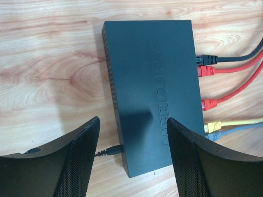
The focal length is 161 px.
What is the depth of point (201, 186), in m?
0.075
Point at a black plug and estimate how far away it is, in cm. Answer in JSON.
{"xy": [206, 60], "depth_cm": 19.6}
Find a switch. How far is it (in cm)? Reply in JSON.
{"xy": [154, 82], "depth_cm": 16.8}
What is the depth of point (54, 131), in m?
0.163
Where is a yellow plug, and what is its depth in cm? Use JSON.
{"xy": [214, 127], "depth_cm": 20.4}
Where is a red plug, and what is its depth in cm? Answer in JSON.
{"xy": [205, 71], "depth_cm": 19.8}
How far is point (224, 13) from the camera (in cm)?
22.4
